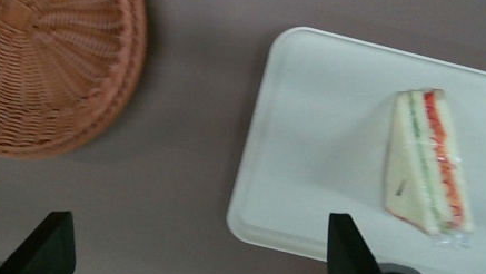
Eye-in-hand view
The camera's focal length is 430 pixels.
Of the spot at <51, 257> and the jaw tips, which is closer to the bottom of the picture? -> the spot at <51, 257>
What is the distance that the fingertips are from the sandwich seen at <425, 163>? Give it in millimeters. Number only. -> 322
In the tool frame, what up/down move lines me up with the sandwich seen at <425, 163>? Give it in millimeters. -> down: 71
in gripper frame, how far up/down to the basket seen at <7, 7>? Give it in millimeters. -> up: 79
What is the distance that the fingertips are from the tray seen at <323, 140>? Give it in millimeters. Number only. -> 340
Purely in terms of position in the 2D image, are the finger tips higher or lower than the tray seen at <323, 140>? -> lower
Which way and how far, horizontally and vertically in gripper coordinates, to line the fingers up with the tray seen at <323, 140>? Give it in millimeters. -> right: 111 / down: 70
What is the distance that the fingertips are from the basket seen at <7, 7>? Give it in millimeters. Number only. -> 398
